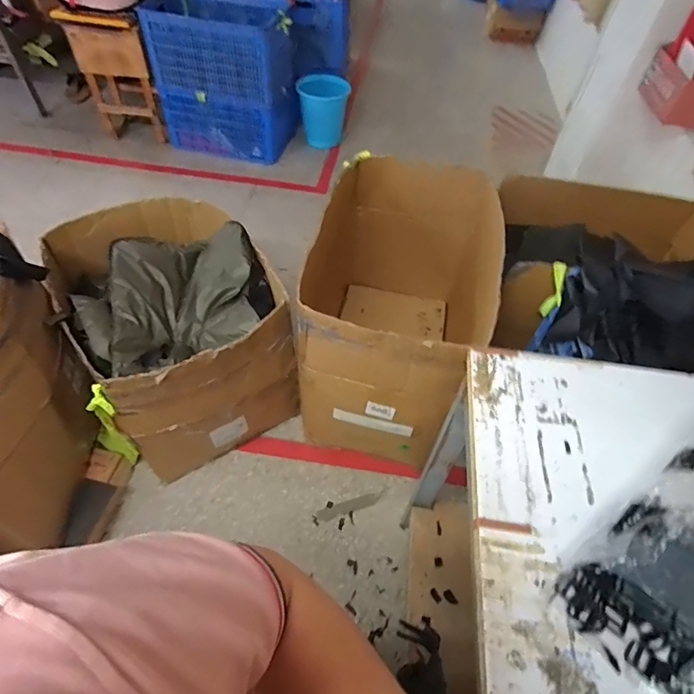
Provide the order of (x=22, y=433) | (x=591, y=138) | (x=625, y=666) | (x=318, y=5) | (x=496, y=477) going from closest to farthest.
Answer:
(x=625, y=666) → (x=496, y=477) → (x=22, y=433) → (x=591, y=138) → (x=318, y=5)

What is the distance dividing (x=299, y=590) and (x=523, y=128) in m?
2.697

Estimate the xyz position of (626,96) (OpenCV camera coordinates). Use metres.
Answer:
(1.014, -0.910, 1.604)

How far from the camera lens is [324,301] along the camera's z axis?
1.588 m

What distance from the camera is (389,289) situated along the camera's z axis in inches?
63.19

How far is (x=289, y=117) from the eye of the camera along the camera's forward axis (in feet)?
6.996

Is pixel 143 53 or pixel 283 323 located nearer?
pixel 283 323

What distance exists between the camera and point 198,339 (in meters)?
1.054

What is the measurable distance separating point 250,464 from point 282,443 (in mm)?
114

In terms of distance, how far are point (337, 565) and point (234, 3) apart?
2.455m

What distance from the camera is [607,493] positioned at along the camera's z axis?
1.805ft

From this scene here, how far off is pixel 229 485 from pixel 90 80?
208.0 centimetres

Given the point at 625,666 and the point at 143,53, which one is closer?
the point at 625,666

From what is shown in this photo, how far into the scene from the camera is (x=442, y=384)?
959 mm

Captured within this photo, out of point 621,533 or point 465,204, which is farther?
point 465,204

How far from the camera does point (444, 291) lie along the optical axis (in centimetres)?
157.9

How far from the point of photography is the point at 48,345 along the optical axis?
91.2cm

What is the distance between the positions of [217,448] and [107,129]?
1.953m

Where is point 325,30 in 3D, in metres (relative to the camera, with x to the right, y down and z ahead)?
(-0.105, -1.536, 2.145)

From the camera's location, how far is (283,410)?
1.317 metres

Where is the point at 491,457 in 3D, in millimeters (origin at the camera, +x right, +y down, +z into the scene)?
(188, 143, 575)

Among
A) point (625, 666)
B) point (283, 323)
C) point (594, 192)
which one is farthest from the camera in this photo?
point (594, 192)

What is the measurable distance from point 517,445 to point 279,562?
0.365 metres
